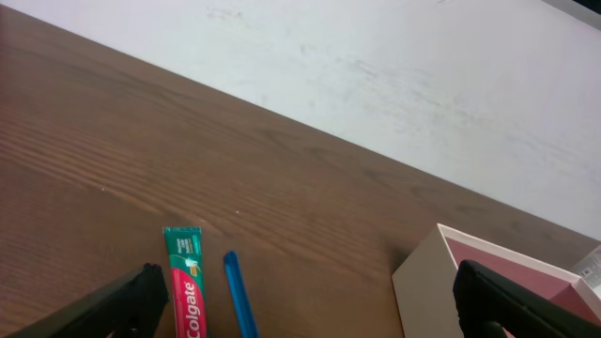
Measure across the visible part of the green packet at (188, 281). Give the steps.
Actual size: about 2.3 cm
Endpoints: (172, 283), (202, 281)
Size in the image = sqrt((202 - 172)^2 + (283 - 281)^2) = 30 px
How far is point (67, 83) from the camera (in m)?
0.424
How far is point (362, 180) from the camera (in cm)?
52.7
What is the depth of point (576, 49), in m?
0.525
